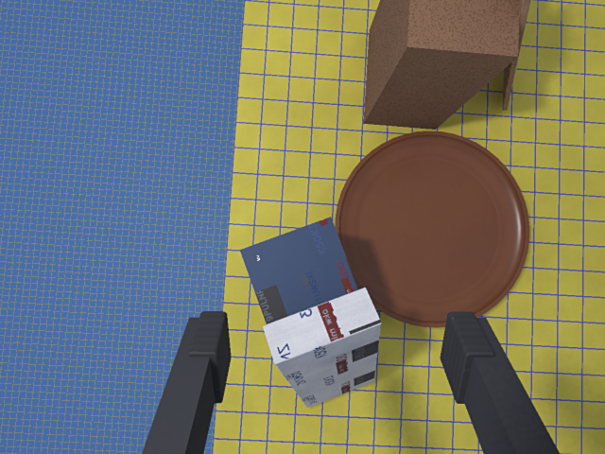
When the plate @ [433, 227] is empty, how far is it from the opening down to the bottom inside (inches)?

0.4

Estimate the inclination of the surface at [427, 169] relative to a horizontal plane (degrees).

0

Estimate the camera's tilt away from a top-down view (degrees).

5

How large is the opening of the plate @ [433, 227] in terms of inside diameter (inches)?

6.7

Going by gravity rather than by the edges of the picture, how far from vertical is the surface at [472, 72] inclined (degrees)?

0

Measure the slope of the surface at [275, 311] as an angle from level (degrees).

0

